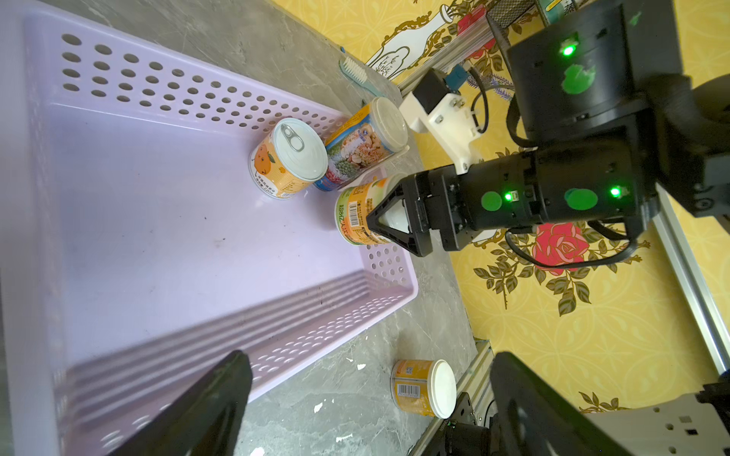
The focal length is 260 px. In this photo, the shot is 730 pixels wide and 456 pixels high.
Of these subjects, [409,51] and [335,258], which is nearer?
[335,258]

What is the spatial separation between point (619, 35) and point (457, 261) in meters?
0.652

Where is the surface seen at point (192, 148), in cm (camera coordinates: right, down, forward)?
(-18.4, -7.2, 26.8)

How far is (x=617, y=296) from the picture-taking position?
0.532 meters

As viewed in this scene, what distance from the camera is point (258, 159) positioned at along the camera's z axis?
297 mm

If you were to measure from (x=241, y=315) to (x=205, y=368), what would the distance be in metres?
0.050

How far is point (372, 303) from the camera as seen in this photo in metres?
0.356

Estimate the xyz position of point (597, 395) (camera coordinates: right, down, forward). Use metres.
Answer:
(0.506, 0.358, 0.556)

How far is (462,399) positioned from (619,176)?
49.3 centimetres

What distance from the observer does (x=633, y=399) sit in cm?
52.2

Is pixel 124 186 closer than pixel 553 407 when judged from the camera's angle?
No

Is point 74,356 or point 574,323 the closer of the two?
point 74,356

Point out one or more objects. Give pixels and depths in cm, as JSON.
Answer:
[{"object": "tall multicoloured jar", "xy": [364, 145], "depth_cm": 31.8}, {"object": "pull-tab can", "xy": [288, 158], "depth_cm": 28.6}]

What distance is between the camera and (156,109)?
23.9 cm

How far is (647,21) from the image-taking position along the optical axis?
0.127 metres

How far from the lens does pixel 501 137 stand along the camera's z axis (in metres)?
0.663

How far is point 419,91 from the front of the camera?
233mm

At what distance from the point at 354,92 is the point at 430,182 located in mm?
427
